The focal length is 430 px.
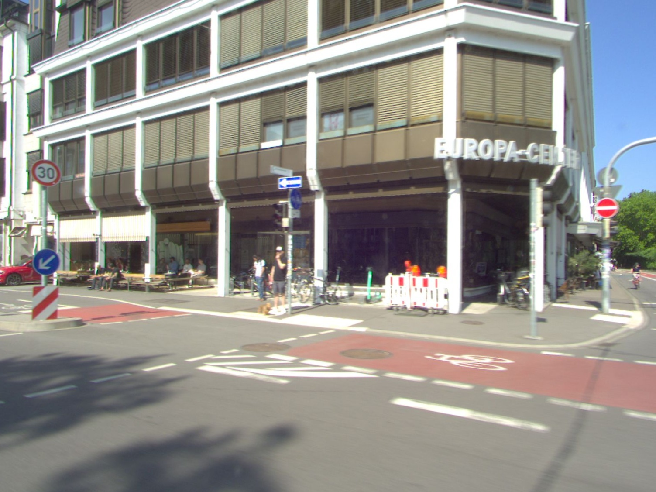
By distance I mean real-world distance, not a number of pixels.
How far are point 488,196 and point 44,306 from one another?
13416 millimetres

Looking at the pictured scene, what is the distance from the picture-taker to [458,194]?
1210cm

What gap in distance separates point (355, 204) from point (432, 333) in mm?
8381

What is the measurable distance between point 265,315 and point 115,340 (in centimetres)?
460

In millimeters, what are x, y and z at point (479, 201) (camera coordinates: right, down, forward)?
(5763, -1613, 15969)

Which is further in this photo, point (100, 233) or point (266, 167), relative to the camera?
point (100, 233)

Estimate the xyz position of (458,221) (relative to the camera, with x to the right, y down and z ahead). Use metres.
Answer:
(3.75, -0.69, 12.09)

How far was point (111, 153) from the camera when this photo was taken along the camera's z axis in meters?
21.0

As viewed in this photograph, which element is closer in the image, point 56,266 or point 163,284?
point 56,266

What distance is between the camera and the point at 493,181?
12.5 meters

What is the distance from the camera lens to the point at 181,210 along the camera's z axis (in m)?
18.8

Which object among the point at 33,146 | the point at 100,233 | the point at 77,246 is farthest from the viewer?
the point at 77,246

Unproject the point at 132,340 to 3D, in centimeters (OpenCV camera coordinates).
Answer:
(-369, 172, 828)

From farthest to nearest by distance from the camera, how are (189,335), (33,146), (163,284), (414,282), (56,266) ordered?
(33,146) > (163,284) > (414,282) > (56,266) > (189,335)

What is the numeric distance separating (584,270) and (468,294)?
37.5ft

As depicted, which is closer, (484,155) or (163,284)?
(484,155)

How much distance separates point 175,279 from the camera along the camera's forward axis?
63.9ft

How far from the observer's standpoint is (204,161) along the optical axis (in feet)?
56.4

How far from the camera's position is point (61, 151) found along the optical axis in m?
24.2

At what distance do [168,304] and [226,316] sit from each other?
350 centimetres

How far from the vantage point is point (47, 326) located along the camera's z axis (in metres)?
9.76

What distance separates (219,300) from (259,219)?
5.19 metres

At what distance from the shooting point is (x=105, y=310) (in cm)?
1309
